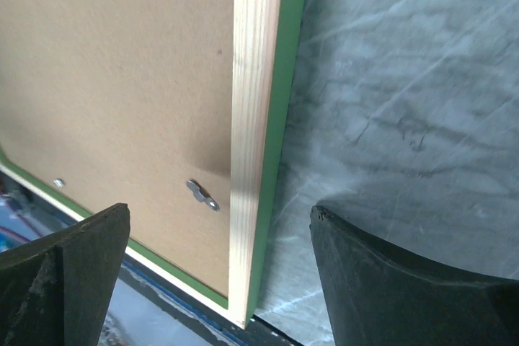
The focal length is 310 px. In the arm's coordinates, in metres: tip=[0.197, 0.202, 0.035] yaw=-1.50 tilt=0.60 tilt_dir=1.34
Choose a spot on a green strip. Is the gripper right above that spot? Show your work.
Green strip: pixel (153, 257)
Where the gripper would land: (227, 201)
Gap right in the picture ≈ -0.082 m
Gap up in the picture ≈ -0.120 m
Picture right, in the arm's axes = (cos(yaw), sin(yaw)) = (cos(-1.50), sin(-1.50)) = (0.071, -0.997)
Picture up, in the arm's axes = (-sin(yaw), cos(yaw)) = (0.997, 0.071)
Move = gap right · picture right + gap up · picture up = -0.082 · (0.071, -0.997) + (-0.120) · (0.997, 0.071) = (-0.125, 0.073) m
Target = tip + move = (0.197, 0.202) + (-0.125, 0.073) = (0.072, 0.275) m
Distance to move = √((-0.125)² + 0.073²) = 0.145 m
Lined up (within 0.02 m)? 0.145 ≥ 0.02, so no
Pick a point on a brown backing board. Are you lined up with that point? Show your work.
Brown backing board: pixel (111, 122)
Where the gripper would land: (227, 201)
Gap right in the picture ≈ -0.088 m
Gap up in the picture ≈ 0.013 m
Picture right, in the arm's axes = (cos(yaw), sin(yaw)) = (cos(-1.50), sin(-1.50)) = (0.071, -0.997)
Picture up, in the arm's axes = (-sin(yaw), cos(yaw)) = (0.997, 0.071)
Move = gap right · picture right + gap up · picture up = -0.088 · (0.071, -0.997) + 0.013 · (0.997, 0.071) = (0.007, 0.089) m
Target = tip + move = (0.197, 0.202) + (0.007, 0.089) = (0.204, 0.291) m
Distance to move = √(0.007² + 0.089²) = 0.089 m
Lined up (within 0.02 m)? 0.089 ≥ 0.02, so no
